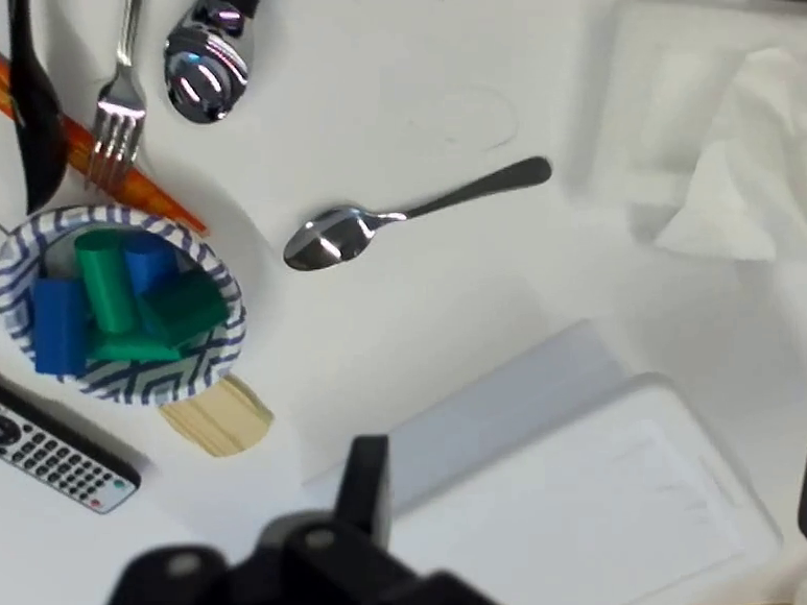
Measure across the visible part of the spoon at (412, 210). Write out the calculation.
Actual size ≈ 18.2 cm
Endpoints: (284, 253), (550, 165)
Size in pixels = √((550 - 284)² + (253 - 165)²) = 280 px
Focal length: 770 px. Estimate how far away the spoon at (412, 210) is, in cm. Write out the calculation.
Distance = focal length · actual size / size in pixels = 770 · 18.2 / 280 = 50.0 cm
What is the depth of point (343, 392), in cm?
58.3
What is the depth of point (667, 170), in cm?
49.1
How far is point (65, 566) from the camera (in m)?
0.667
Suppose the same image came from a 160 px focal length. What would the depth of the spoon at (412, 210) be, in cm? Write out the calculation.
Distance = focal length · actual size / size in pixels = 160 · 18.2 / 280 = 10.4 cm
